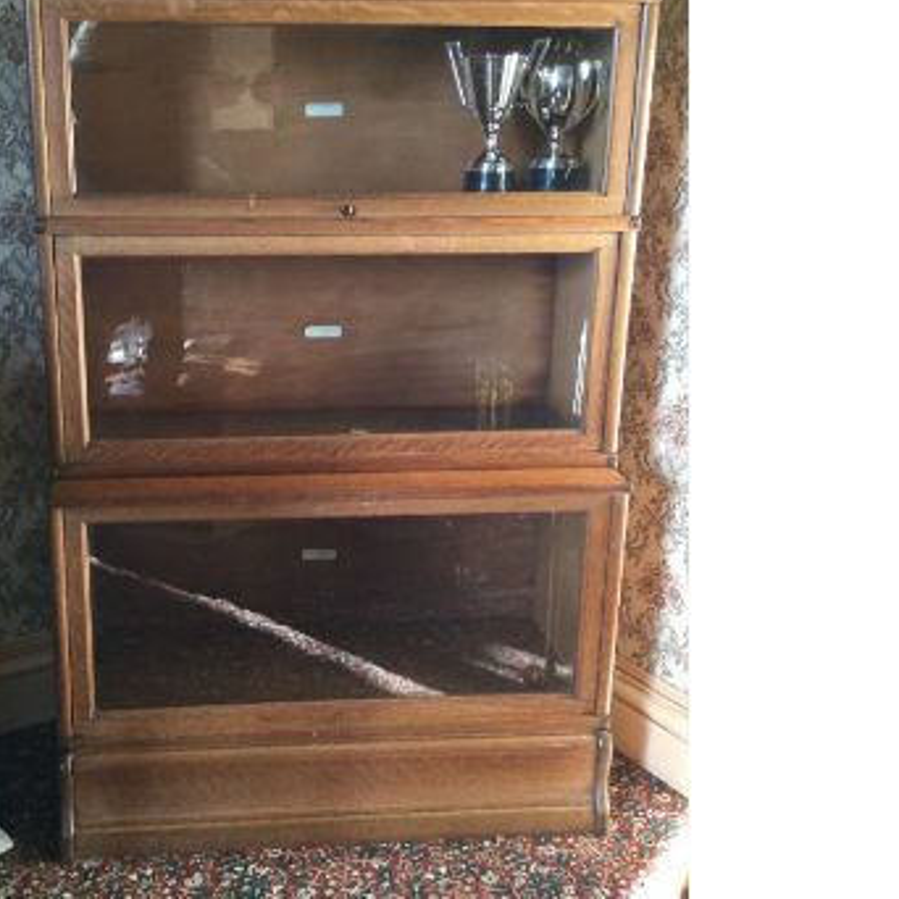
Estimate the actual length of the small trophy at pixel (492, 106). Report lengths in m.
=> 0.20
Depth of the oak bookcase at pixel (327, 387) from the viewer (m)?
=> 2.34
